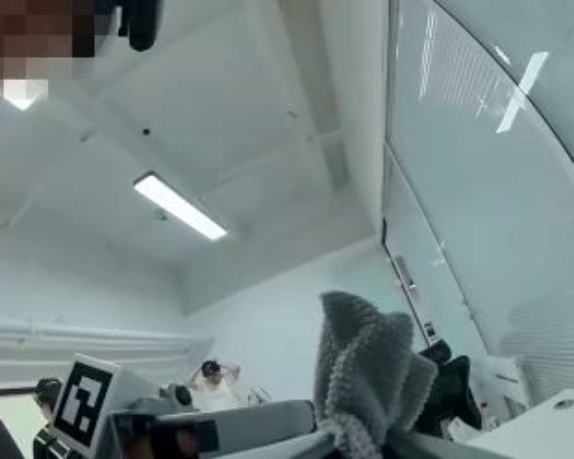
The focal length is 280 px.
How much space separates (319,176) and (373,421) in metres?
3.633

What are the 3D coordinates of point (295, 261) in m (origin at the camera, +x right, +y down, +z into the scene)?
(0.101, 0.419, 3.693)

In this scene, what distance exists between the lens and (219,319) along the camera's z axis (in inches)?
145.23

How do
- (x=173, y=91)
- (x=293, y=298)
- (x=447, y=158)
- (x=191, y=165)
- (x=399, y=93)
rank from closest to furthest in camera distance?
(x=447, y=158), (x=399, y=93), (x=173, y=91), (x=191, y=165), (x=293, y=298)

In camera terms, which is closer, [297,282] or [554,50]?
[554,50]

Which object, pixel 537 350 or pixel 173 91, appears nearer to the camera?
pixel 537 350

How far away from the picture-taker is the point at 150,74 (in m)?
2.039

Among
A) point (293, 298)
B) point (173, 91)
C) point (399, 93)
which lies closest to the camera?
point (399, 93)

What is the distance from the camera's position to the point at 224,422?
0.158 meters

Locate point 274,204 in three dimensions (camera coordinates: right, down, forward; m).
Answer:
(-0.167, -0.340, 3.940)

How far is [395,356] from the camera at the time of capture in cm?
8.9

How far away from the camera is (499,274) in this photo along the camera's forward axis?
0.885 m

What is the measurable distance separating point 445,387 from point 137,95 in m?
2.922

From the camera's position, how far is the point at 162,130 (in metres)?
2.483

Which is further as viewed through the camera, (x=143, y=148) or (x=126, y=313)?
(x=126, y=313)

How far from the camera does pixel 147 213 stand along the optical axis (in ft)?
10.111

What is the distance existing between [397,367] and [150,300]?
12.716 feet

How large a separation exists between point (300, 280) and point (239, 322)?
974mm

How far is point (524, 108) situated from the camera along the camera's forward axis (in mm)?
533

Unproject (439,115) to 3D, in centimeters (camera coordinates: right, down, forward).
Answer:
(58.0, -48.5, 100.5)

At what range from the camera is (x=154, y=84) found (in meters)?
2.112

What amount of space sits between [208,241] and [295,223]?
3.974 ft

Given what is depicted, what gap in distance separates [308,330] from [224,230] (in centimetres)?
152.3
